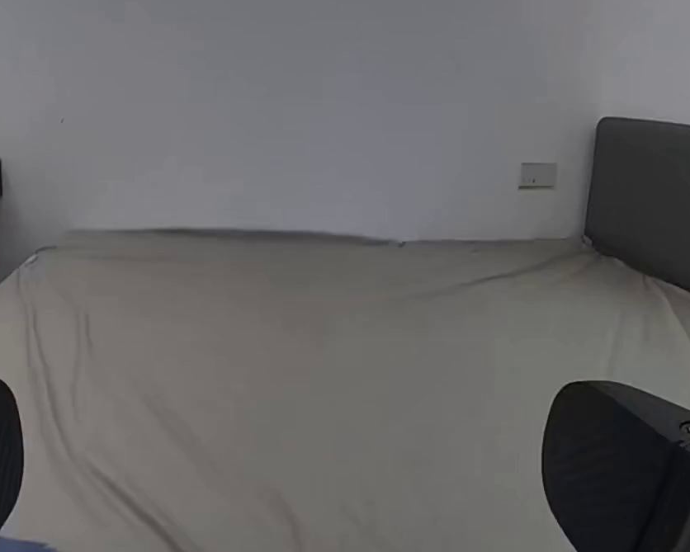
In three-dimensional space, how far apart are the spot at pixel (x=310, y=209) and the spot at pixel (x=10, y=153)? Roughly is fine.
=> 4ft.
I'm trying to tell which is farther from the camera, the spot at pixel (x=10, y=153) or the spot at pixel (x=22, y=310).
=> The spot at pixel (x=10, y=153).
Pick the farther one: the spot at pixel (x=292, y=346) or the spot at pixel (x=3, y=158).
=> The spot at pixel (x=3, y=158).
